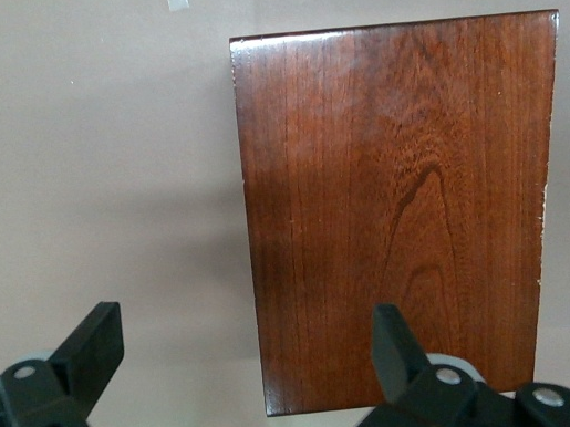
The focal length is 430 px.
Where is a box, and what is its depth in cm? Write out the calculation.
Pixel: (395, 206)
Opposite edges: (248, 227), (543, 201)
Size in the image = sqrt((543 - 248)^2 + (227 - 201)^2) = 296 px
True size ≈ 25.3 cm
Distance = focal length * true size / size in the image = 430 * 25.3 / 296 = 36.8 cm
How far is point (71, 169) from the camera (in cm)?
55.5
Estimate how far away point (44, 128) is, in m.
0.543
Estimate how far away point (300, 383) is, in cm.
39.7
